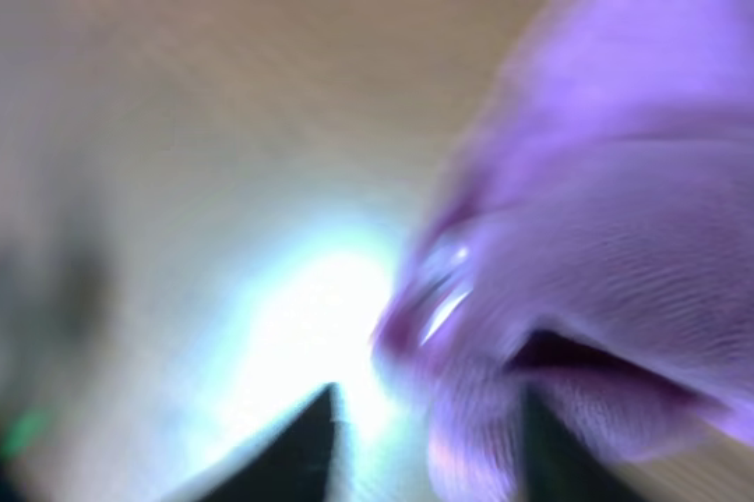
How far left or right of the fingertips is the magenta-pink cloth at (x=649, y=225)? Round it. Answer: 10 cm to the right.
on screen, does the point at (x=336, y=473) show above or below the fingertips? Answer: Below.
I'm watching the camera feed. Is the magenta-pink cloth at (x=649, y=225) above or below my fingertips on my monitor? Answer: Above.
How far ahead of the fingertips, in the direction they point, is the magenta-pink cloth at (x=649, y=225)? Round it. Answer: Approximately 11 cm.
